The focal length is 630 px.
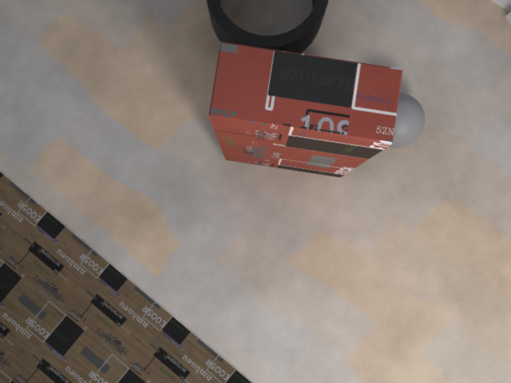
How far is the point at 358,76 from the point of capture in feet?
1.040

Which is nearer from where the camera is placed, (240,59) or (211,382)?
(240,59)

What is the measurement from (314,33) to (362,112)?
19.5cm

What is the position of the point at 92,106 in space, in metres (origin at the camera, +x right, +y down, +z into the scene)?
(-0.132, -0.069, 0.510)

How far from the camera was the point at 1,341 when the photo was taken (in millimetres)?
1291

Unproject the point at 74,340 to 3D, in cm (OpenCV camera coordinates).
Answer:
(-37.0, 30.5, 129.2)

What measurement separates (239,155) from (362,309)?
0.518 ft

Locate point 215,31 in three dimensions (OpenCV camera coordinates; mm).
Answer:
(-32, -129, 507)

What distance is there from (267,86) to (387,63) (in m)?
0.226

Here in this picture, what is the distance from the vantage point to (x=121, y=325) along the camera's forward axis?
1.294 meters

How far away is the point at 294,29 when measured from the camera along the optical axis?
0.465 meters

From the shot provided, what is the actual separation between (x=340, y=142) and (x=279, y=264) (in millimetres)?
189

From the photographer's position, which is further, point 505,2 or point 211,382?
point 211,382

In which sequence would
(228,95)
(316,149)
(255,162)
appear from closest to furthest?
(228,95), (316,149), (255,162)

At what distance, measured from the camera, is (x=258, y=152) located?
1.395 feet

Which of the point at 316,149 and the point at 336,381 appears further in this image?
the point at 336,381

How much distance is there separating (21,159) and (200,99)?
152 millimetres

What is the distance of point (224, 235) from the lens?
503mm

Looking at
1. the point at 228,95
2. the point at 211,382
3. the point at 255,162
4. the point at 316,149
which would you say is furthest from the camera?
the point at 211,382

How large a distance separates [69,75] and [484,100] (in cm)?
33.6

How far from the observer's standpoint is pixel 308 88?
317 millimetres

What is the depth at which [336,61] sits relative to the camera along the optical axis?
318mm

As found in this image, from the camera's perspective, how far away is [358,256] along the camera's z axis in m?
0.502
